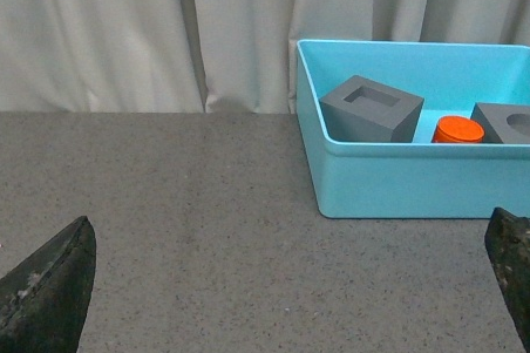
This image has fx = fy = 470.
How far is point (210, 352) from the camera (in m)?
0.358
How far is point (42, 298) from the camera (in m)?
0.075
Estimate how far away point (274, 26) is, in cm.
60.9
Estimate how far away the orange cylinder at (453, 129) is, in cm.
49.0
